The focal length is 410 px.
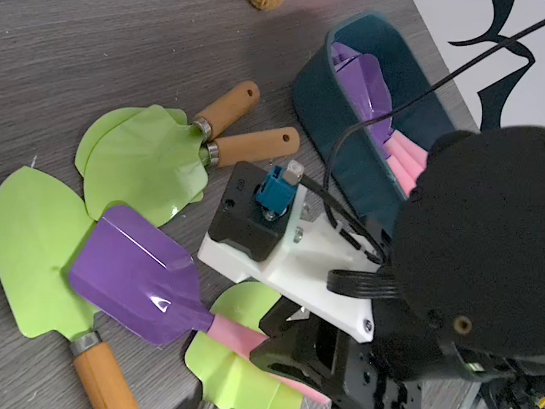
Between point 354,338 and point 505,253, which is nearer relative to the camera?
point 505,253

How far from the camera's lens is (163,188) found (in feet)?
0.964

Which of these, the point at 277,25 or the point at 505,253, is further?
the point at 277,25

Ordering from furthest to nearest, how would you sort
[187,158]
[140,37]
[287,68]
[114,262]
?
[287,68] > [140,37] > [187,158] > [114,262]

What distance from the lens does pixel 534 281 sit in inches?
4.10

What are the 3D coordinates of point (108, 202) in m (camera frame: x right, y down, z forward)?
(-0.111, -0.001, 0.267)

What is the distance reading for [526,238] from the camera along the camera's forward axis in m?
0.107

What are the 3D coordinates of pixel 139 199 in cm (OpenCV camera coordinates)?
(-9.4, -0.3, 28.0)

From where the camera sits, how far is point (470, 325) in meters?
0.111

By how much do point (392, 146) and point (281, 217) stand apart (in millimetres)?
308

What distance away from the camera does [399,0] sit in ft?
2.267

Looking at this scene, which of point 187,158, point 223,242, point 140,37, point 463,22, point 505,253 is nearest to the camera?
point 505,253

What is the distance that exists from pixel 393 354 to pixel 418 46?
575 millimetres

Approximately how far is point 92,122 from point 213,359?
182 mm

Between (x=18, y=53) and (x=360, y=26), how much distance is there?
0.334 m

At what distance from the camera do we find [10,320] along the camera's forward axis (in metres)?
0.213

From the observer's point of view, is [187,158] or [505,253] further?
[187,158]

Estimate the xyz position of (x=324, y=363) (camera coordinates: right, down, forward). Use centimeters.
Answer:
(2.4, 7.4, 20.5)

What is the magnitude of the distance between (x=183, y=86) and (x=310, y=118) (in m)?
0.131

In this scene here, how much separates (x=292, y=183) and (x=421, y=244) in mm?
77

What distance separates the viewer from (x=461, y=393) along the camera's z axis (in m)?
0.469

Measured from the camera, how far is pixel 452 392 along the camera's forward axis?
458mm

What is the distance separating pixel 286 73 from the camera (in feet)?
1.482
